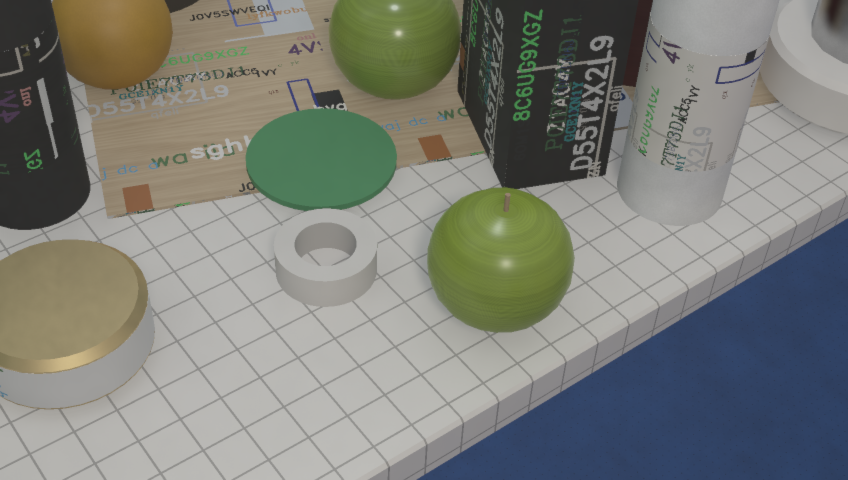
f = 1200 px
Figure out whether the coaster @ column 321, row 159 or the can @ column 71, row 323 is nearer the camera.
the can

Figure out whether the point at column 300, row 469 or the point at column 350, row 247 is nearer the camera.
the point at column 300, row 469

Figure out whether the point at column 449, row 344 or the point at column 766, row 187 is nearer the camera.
the point at column 449, row 344

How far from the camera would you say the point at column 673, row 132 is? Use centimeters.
roughly 62.2 cm

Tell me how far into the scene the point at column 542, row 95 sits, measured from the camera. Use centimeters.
roughly 63.3 cm

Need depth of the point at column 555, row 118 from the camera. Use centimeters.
roughly 64.7 cm

